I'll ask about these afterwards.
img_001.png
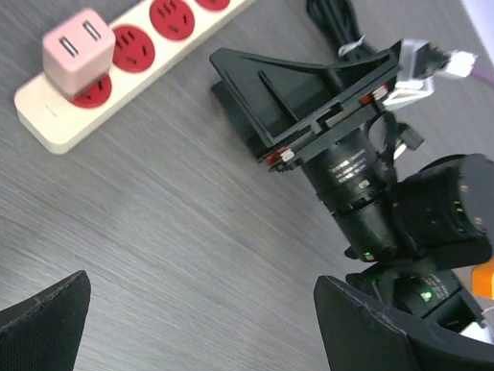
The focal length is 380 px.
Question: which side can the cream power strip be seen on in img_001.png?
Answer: left

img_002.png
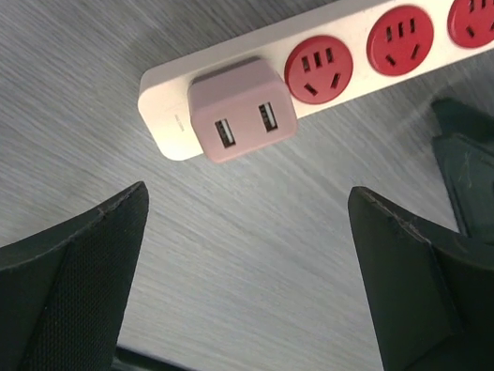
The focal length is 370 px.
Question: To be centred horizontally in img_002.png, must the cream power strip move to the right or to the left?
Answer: left

